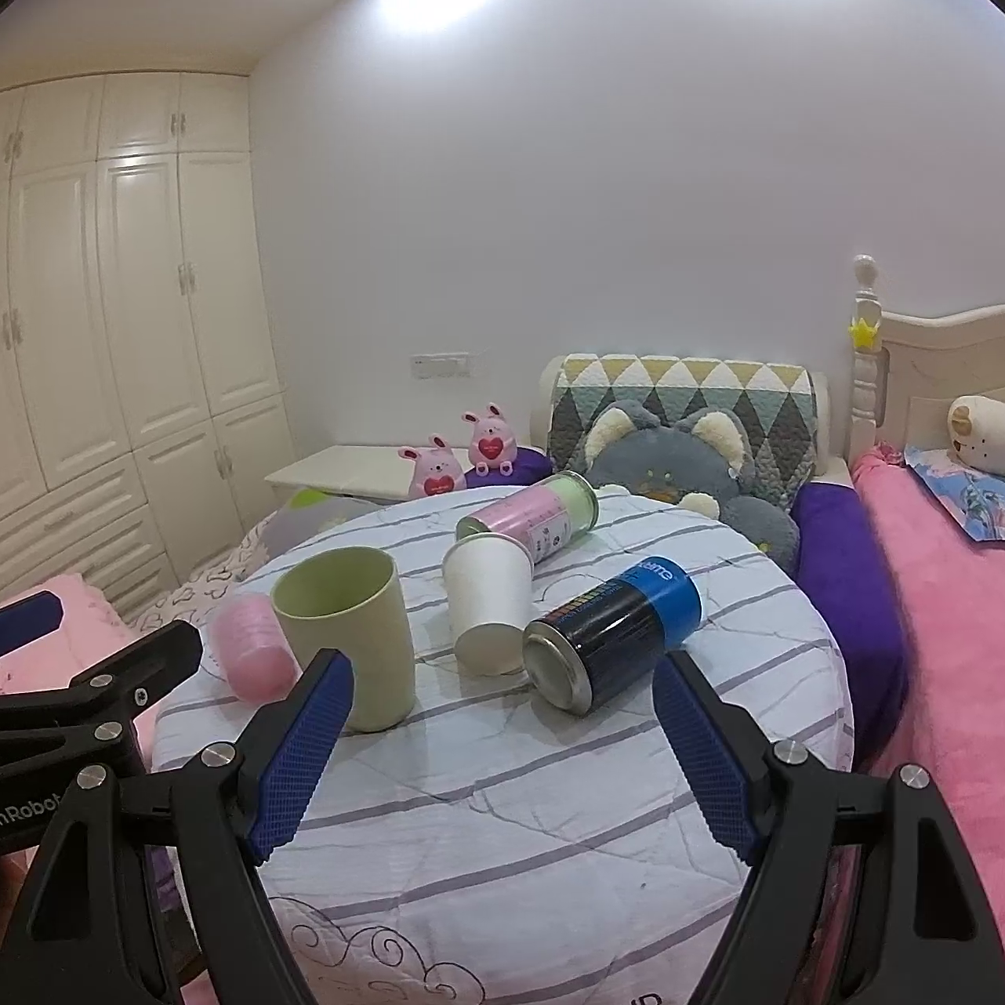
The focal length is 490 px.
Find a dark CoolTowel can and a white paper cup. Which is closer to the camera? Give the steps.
Dark CoolTowel can: at (589, 647), depth ≈ 25.6 cm
White paper cup: at (485, 566), depth ≈ 33.7 cm
Depths: 25.6 < 33.7
Answer: dark CoolTowel can
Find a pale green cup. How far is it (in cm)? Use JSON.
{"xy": [346, 584], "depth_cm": 29.6}
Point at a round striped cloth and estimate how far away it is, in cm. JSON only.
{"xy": [507, 853], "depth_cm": 19.6}
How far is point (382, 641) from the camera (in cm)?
25.4
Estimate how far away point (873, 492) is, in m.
0.792
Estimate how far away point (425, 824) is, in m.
0.216
